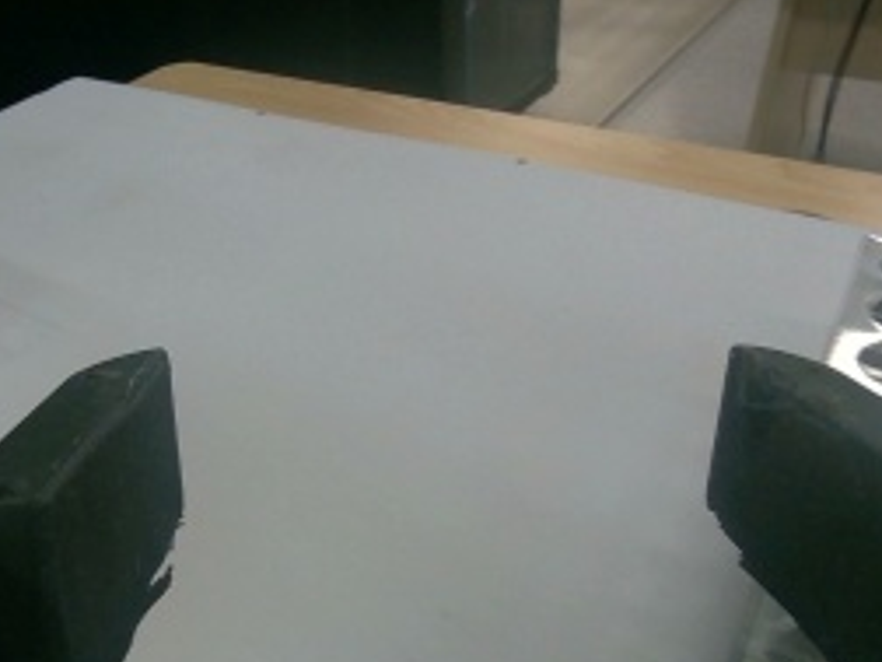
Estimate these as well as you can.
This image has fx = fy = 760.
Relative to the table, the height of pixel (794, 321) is 0.0 centimetres.
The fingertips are 12.4 centimetres off the table.
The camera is 20.6 centimetres above the table.
